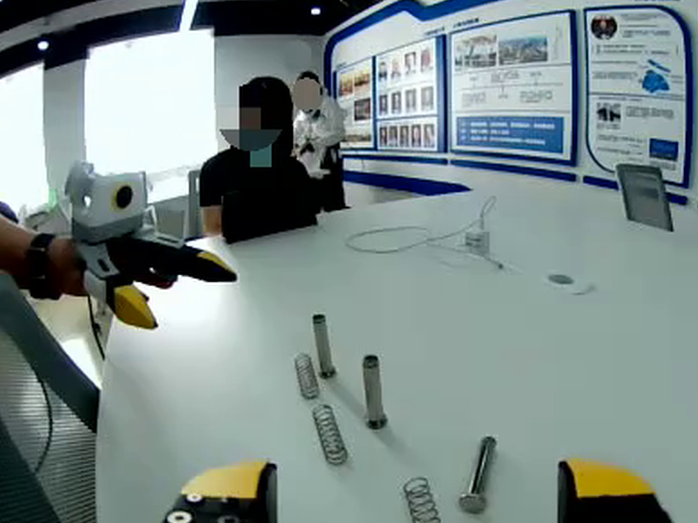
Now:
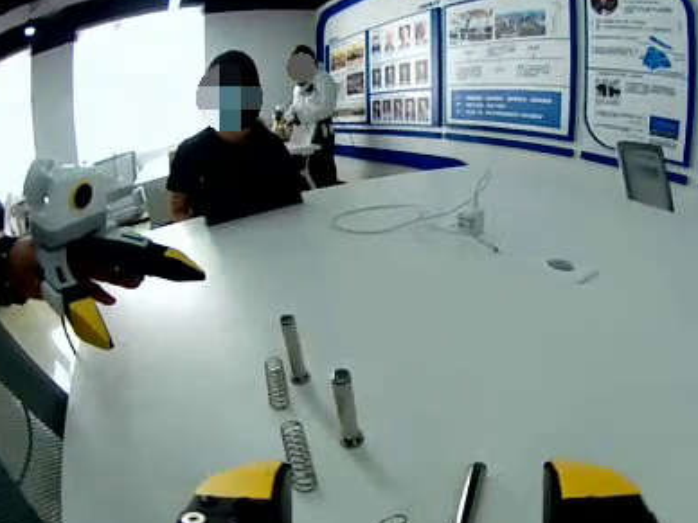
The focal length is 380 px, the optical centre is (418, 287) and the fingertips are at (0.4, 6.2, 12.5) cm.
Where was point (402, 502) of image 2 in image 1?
[422, 471]
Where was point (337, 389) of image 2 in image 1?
[367, 372]
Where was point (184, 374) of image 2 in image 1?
[215, 372]
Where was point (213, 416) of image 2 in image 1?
[246, 405]
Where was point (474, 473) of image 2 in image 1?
[485, 445]
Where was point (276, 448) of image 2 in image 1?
[305, 430]
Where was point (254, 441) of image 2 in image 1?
[286, 425]
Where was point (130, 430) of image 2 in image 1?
[163, 417]
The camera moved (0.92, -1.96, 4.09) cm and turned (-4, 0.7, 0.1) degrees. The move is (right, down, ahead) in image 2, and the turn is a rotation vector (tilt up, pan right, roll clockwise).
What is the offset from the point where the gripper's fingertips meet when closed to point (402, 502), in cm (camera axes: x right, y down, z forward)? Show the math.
Match in image 1: (422, 471)
Lens distortion: too large to triangulate
Depth ~ 19.3 cm
Right of the camera ~ -1.0 cm
Down from the camera ~ 12.3 cm
Offset = (right, down, depth) - fingertips = (-1.0, 12.3, 19.3) - (0.4, 6.2, 12.5) = (-1.4, 6.1, 6.8) cm
If I closed now, would that point be between the fingertips? no
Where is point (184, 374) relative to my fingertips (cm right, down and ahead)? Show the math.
Match in image 1: (215, 372)
Lens distortion: too large to triangulate
Depth ~ 28.7 cm
Right of the camera ~ -21.0 cm
Down from the camera ~ 7.8 cm
Offset = (right, down, depth) - fingertips = (-21.0, 7.8, 28.7) - (0.4, 6.2, 12.5) = (-21.4, 1.6, 16.2) cm
If I closed now, would that point be between the fingertips? no
